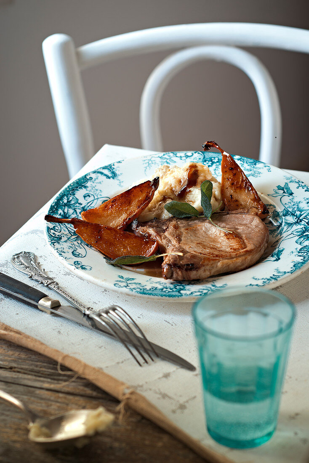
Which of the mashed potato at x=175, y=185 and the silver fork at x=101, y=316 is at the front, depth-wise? the silver fork
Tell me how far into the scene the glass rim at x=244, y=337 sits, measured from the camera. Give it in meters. ~0.419 m
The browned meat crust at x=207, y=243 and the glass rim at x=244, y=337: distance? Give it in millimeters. ~205 mm
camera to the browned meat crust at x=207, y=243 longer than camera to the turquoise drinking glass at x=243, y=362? yep
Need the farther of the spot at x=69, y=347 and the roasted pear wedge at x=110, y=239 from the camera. the roasted pear wedge at x=110, y=239
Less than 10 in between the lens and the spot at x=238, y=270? nope
